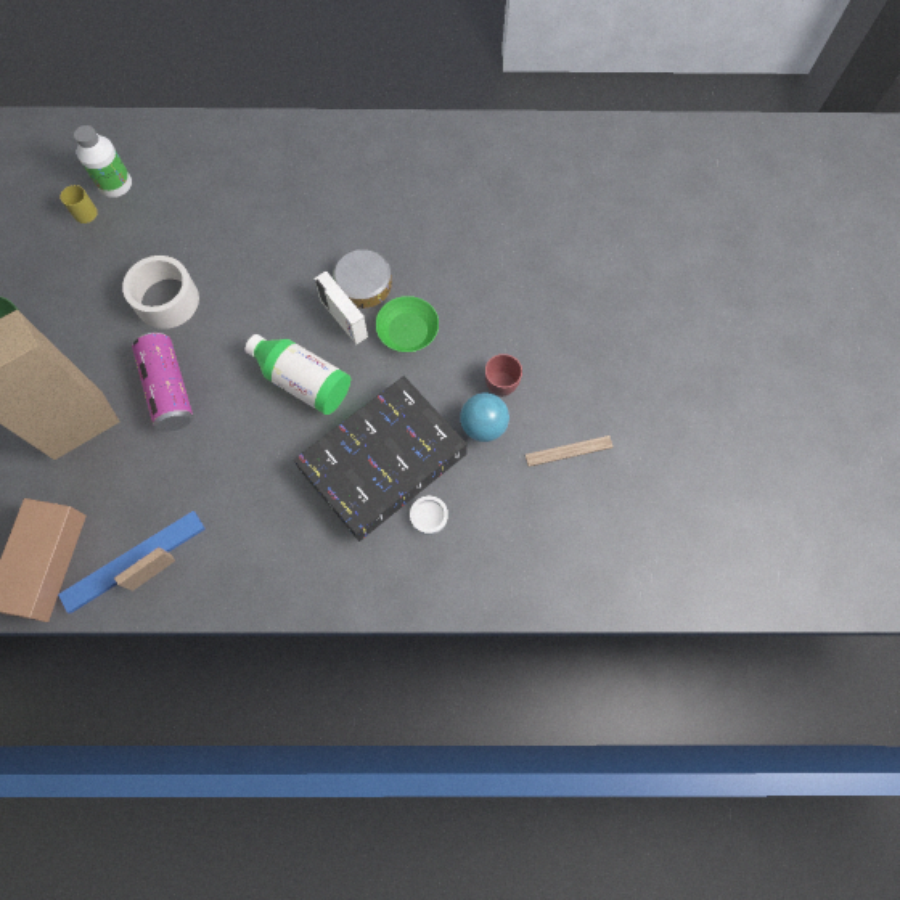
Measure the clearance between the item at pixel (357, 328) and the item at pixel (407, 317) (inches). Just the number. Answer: 0.6
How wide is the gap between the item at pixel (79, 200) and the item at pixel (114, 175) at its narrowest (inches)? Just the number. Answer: 0.9
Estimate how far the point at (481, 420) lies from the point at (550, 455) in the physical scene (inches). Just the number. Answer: 4.6
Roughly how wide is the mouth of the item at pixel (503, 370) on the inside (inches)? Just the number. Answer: 1.9
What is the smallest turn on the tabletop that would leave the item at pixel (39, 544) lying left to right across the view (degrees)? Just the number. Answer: 80
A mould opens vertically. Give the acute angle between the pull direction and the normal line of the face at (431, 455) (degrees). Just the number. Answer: 0
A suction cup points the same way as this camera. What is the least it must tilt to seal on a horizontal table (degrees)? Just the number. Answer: 20
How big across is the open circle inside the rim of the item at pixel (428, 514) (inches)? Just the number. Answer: 1.6
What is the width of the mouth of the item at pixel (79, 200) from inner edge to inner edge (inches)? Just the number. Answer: 1.4
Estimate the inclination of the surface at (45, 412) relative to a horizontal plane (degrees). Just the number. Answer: 90
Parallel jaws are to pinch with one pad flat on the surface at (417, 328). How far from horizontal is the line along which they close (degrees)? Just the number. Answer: 89
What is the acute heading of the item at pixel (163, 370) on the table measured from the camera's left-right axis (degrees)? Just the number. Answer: 69
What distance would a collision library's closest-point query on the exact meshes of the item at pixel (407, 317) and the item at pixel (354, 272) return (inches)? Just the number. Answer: 0.6
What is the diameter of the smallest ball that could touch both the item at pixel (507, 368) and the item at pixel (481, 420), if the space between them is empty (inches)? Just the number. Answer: 0.4
